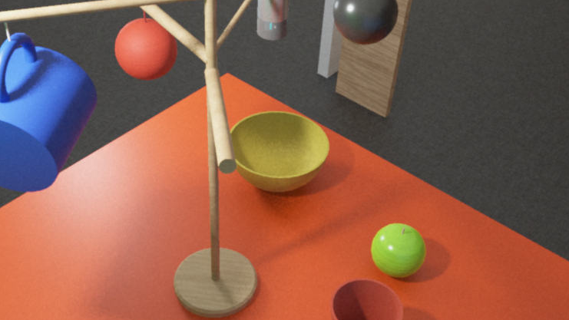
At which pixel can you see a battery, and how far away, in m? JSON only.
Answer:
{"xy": [273, 8], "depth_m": 0.711}

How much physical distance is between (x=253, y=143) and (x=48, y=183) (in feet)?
1.638

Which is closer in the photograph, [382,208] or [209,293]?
[209,293]

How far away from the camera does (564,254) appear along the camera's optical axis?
2.176 meters

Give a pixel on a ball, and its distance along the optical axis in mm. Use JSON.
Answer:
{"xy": [146, 49], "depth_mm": 701}

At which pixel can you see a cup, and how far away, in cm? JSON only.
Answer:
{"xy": [364, 315], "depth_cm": 83.3}

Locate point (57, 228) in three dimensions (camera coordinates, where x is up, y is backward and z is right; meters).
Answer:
(-0.094, -0.941, -0.311)

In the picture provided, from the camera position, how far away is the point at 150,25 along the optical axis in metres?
0.709

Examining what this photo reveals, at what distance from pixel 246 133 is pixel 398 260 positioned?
321mm

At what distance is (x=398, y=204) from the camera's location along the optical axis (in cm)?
101.1

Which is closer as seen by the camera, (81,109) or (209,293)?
(81,109)

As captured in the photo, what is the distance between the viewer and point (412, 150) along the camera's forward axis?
99.17 inches

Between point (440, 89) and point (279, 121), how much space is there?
1.884m

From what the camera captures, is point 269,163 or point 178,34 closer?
point 178,34

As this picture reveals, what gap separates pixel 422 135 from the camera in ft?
8.483

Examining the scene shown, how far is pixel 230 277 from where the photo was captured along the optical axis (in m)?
0.877

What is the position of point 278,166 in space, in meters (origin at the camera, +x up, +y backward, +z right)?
(-0.011, -1.052, -0.009)

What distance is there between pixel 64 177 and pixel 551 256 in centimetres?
71.1

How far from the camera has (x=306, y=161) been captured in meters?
1.051

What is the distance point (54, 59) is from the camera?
0.597 metres
